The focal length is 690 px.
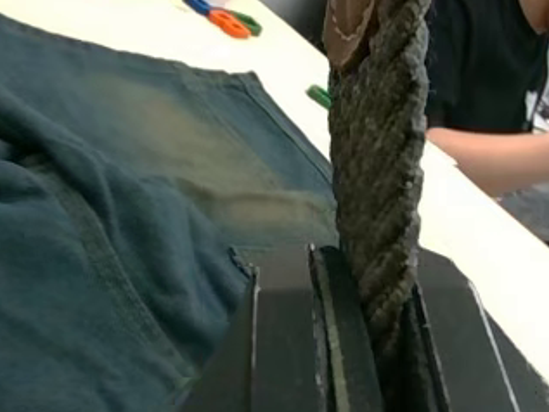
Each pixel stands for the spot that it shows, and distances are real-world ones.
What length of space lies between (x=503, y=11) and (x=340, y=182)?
3.230 feet

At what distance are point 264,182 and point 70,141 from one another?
6.09 inches

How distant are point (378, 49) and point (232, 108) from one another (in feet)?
1.582

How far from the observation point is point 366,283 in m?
0.071

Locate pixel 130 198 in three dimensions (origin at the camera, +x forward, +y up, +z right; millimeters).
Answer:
(340, 3, -71)

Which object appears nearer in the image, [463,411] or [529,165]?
[463,411]

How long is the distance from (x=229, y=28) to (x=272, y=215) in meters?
0.361

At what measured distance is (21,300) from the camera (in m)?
0.266

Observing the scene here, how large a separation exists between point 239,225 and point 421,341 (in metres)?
0.336

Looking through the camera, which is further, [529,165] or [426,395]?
[529,165]

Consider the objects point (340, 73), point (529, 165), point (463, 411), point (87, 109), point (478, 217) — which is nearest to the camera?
point (463, 411)

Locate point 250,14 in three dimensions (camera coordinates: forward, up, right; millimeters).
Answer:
(840, 230, -29)

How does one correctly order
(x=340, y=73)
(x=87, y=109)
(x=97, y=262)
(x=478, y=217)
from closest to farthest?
(x=340, y=73), (x=97, y=262), (x=87, y=109), (x=478, y=217)

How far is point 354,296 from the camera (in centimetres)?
7.2

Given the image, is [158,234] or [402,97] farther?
[158,234]

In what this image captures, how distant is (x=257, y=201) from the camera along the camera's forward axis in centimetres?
43.8

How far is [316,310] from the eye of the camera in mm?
68

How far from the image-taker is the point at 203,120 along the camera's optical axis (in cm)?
50.7

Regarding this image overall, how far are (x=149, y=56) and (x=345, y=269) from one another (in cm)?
50.7

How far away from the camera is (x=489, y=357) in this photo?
0.209ft

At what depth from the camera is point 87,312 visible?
0.279m

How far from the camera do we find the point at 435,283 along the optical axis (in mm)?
71

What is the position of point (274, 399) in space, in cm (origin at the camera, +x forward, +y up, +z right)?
(5.9, -1.7, 0.0)
